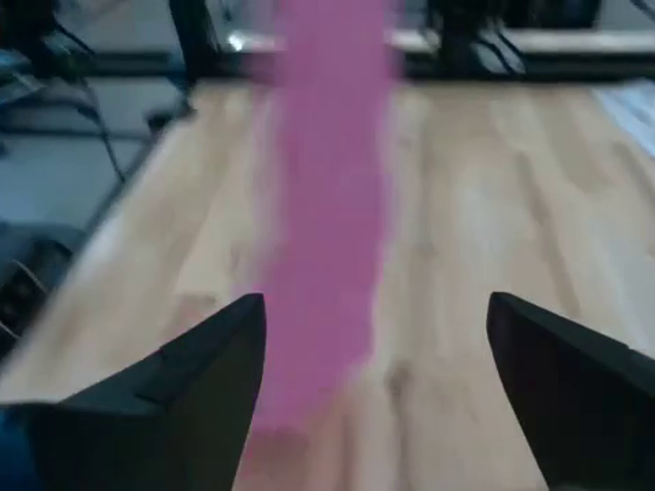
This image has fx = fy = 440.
### Is the camera more than 100 millimetres away from the spot at 187,420? (yes/no)
no

### Range to the spot at 112,47? No need to be exact. Tell me briefly.
The camera is 708 millimetres from the spot at 112,47.

### As seen in the photo, which lies farther from the camera: the spot at 23,108 or the spot at 239,195? Tell me briefly.
The spot at 23,108, I'd say.

### Depth-wise, the spot at 395,321 or the spot at 152,191: which comes first? Tell me briefly.
Closer: the spot at 395,321

### Please tell me the depth of the spot at 538,85 as seen from the camera. No need to be exact. Tell me briefly.
Approximately 581 millimetres.

### Determine the distance from the spot at 112,47 to the spot at 23,108. No need to be exact. Tell me briefly.
The distance is about 1800 millimetres.

### Estimate, in the real 3D scene, the distance from the spot at 152,191 to the spot at 239,195. No need to be exact. Tell me briefly.
approx 94 millimetres

### Please give distance of the spot at 538,85 from the spot at 187,420. No need to be exact. Tell me briefly.
Roughly 647 millimetres in a straight line.

